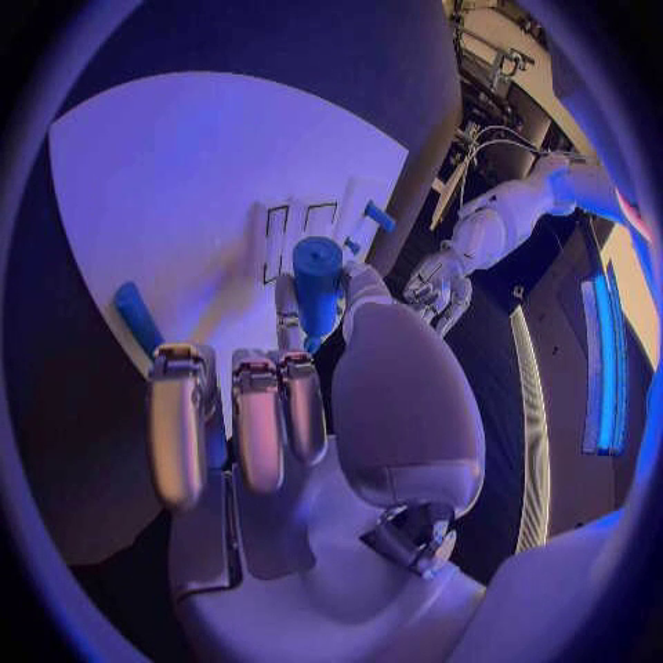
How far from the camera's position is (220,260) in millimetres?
117

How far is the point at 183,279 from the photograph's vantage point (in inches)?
3.89

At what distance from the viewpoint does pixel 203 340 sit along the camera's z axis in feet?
0.458

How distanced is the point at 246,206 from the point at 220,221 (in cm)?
2.1

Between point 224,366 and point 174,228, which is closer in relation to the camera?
point 174,228

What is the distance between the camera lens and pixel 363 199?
0.230 meters

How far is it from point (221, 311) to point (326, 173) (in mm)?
138

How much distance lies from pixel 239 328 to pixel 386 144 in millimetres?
255

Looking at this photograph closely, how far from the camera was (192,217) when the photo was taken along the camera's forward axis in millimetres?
84

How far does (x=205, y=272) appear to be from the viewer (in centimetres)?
11.1

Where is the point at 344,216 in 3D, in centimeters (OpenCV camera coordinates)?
(2.1, -11.4, 21.4)

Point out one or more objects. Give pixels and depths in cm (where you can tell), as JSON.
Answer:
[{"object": "blue peg", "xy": [138, 314]}, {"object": "board", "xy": [180, 195], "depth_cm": 7.1}]

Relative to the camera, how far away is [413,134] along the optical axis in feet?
0.747

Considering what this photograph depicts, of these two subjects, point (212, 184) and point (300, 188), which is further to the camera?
point (300, 188)

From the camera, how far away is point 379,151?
190 millimetres

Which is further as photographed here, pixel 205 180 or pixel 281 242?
pixel 281 242

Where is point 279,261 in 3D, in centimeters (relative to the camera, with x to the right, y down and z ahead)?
(-4.1, -4.8, 15.3)

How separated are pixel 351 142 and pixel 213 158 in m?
0.136
